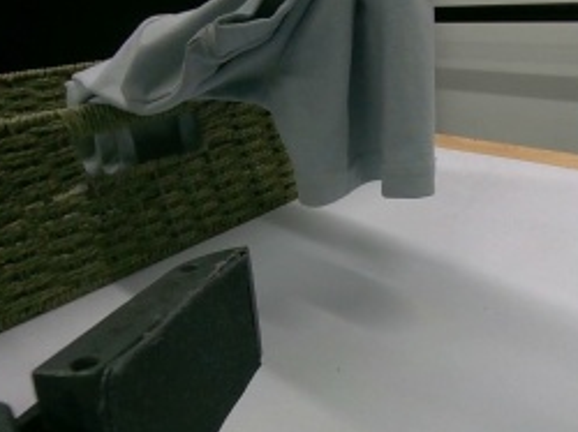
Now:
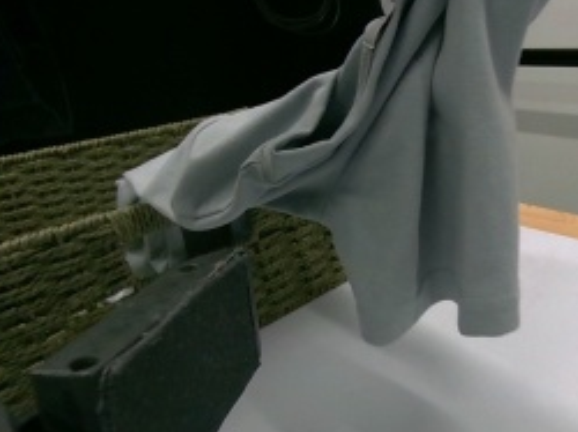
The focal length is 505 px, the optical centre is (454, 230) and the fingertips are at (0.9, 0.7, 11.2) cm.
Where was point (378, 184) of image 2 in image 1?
[311, 64]
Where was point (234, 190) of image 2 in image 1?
[182, 73]
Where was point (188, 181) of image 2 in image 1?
[137, 66]
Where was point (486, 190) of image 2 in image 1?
[403, 67]
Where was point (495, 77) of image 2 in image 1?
out of view
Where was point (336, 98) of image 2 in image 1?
out of view
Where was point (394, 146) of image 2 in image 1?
[325, 29]
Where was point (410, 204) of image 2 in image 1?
[336, 77]
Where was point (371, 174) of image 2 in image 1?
[305, 55]
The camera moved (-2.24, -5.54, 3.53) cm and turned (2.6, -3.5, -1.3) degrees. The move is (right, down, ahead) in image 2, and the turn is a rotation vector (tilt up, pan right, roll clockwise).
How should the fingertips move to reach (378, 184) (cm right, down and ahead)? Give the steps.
Match in image 1: (311, 64)
Lens distortion: small
Corrected for the turn = (311, 64) rotated by (-2.6, 3.5, 1.3) degrees = (349, 89)
Parallax in y = 89 - 184 = -95 px
Pixels from centre = 89 - 230 = -141 px
Depth = (focal length * move down - pixels from centre * move ahead) / parallax = (505 * (-5.54) - (-141) * 3.53) / (-95) = (-2797.7 - (-497.73)) / (-95) = -2299.97 / (-95) = 24.2 cm
Right of the camera = (x - centre x) * depth / focal length = (378 - 454) * 24.2 / 505 = -3.6 cm
Down from the camera = (y - centre y) * depth / focal length = (184 - 230) * 24.2 / 505 = -2.2 cm
From the fingertips = (right, down, depth) - fingertips = (-3.6, -2.2, 24.2) - (0.9, 0.7, 11.2) = (-4.5, -2.9, 13.0) cm
If I closed now, would that point be between the fingertips? no
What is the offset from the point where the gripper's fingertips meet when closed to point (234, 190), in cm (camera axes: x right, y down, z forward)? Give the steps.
Match in image 1: (182, 73)
Lens distortion: small
Corrected for the turn = (182, 73) rotated by (-2.6, 3.5, 1.3) degrees = (227, 97)
Parallax in y = 97 - 190 = -93 px
Pixels from centre = 97 - 230 = -133 px
Depth = (focal length * move down - pixels from centre * move ahead) / parallax = (505 * (-5.54) - (-133) * 3.53) / (-93) = (-2797.7 - (-469.49)) / (-93) = -2328.21 / (-93) = 25.0 cm
Right of the camera = (x - centre x) * depth / focal length = (234 - 454) * 25.0 / 505 = -10.9 cm
Down from the camera = (y - centre y) * depth / focal length = (190 - 230) * 25.0 / 505 = -2.0 cm
From the fingertips = (right, down, depth) - fingertips = (-10.9, -2.0, 25.0) - (0.9, 0.7, 11.2) = (-11.8, -2.7, 13.8) cm
If I closed now, would that point be between the fingertips? no
